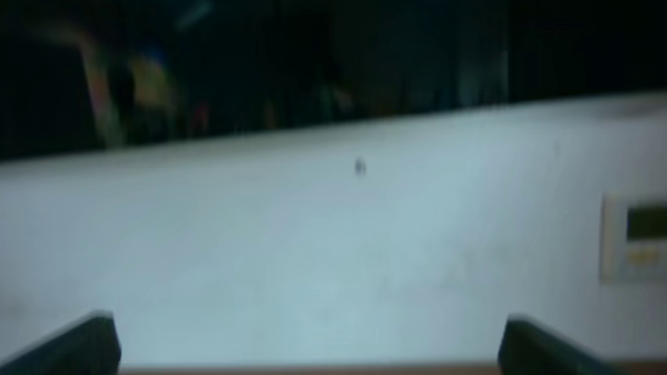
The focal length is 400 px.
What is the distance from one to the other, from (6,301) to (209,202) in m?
0.450

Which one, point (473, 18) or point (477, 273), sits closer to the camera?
point (473, 18)

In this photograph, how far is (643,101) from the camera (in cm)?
58.0

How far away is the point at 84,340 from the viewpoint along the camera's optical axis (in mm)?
78

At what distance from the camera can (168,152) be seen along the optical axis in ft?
2.062

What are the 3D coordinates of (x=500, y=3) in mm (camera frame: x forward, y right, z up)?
(570, 233, 259)

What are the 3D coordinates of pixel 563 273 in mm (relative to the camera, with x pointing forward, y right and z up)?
(616, 347, -130)

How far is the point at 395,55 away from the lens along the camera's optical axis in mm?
590

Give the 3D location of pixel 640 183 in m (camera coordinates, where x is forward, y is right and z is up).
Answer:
(0.585, 0.434, 0.006)

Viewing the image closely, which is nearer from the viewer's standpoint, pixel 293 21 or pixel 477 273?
pixel 293 21

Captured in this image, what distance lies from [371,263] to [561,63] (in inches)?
15.77

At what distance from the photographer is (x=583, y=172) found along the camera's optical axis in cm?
59.0

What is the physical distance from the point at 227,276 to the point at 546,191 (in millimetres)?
515

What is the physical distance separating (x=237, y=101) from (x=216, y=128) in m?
0.055

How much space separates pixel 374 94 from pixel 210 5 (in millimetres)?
284

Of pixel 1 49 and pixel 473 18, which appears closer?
pixel 473 18

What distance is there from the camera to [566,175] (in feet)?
1.944

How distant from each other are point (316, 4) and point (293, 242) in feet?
1.201

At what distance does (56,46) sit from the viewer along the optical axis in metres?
0.613

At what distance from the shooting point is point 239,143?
619 millimetres

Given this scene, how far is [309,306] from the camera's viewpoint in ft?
2.150

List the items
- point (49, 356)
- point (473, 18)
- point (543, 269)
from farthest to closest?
point (543, 269)
point (473, 18)
point (49, 356)

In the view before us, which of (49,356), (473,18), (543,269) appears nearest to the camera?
(49,356)
